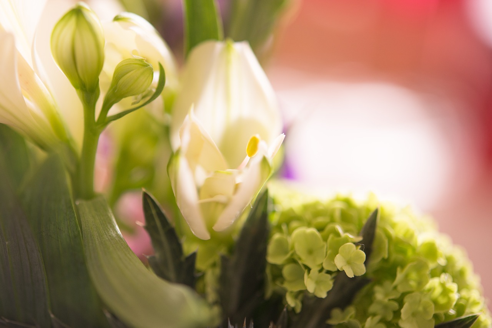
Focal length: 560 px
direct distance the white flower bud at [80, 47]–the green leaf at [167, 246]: 65 mm.
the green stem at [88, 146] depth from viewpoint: 170 mm.
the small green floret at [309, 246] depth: 172 mm.
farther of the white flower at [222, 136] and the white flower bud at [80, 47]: The white flower.
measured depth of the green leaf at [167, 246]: 176 mm.
